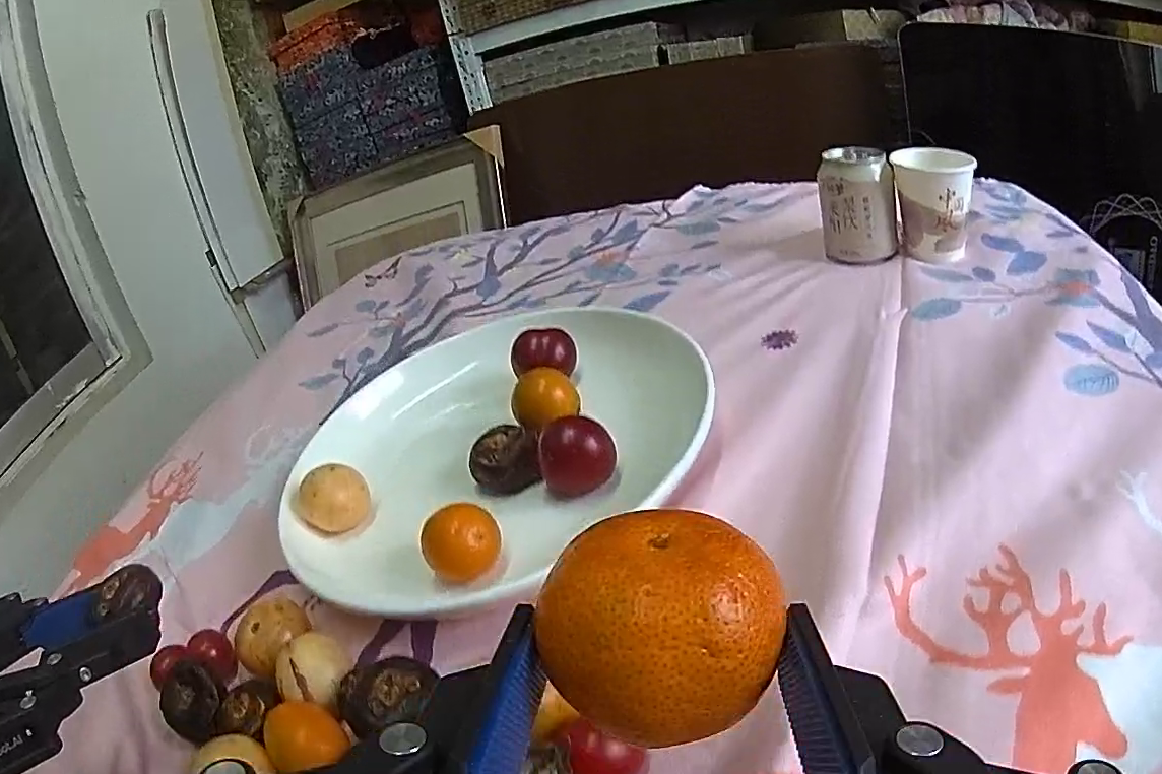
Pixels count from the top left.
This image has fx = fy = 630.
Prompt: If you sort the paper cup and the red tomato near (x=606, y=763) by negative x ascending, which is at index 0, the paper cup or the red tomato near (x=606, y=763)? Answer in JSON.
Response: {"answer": "the paper cup"}

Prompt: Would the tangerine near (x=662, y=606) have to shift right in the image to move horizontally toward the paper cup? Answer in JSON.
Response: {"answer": "yes"}

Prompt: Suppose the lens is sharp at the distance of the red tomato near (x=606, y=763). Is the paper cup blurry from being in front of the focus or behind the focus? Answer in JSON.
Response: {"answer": "behind the focus"}

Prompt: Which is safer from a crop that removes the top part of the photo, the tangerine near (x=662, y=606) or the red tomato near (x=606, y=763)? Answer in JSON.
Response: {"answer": "the red tomato"}

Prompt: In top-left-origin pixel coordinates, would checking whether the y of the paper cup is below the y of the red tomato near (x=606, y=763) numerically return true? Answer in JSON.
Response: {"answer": "yes"}

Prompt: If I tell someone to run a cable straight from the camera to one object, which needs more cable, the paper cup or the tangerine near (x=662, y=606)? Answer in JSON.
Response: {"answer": "the paper cup"}

